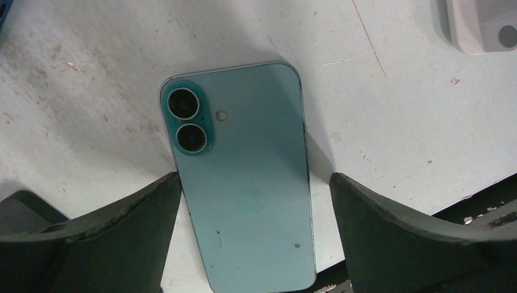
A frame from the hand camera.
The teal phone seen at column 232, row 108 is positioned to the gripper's left.
